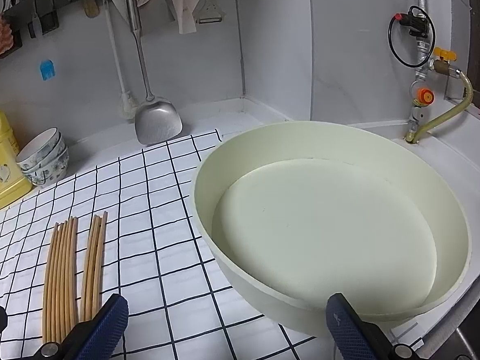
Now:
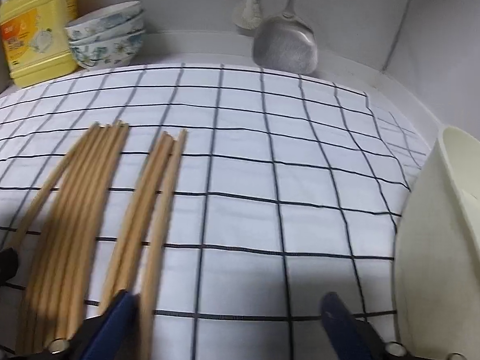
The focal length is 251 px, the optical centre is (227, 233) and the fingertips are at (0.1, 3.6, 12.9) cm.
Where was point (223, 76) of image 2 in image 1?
[120, 165]
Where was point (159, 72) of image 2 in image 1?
[84, 177]
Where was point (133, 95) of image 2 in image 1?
[74, 198]
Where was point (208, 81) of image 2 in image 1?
[113, 173]
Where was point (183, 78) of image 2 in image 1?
[98, 176]
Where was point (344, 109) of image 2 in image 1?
[199, 151]
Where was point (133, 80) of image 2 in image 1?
[71, 187]
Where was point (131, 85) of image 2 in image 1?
[71, 192]
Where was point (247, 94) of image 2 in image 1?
[136, 172]
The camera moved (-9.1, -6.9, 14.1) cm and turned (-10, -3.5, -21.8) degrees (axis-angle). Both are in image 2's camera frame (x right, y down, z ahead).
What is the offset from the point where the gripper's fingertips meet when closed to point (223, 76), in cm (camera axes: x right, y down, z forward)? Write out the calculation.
Match in image 1: (120, 165)
Lens distortion: too large to triangulate
Estimated depth: about 24.5 cm
Right of the camera: about -0.4 cm
Down from the camera: about -17.9 cm
Offset = (right, down, depth) - fingertips = (-0.4, -17.9, 24.5) - (0.1, 3.6, 12.9) = (-0.5, -21.5, 11.6) cm
Is that point where the fingertips would close? no
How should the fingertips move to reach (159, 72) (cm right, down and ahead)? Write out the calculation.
Match in image 1: (84, 177)
Lens distortion: too large to triangulate
Estimated depth: about 24.2 cm
Right of the camera: about -8.0 cm
Down from the camera: about -18.8 cm
Offset = (right, down, depth) - fingertips = (-8.0, -18.8, 24.2) - (0.1, 3.6, 12.9) = (-8.1, -22.4, 11.3) cm
Is that point where the fingertips would close? no
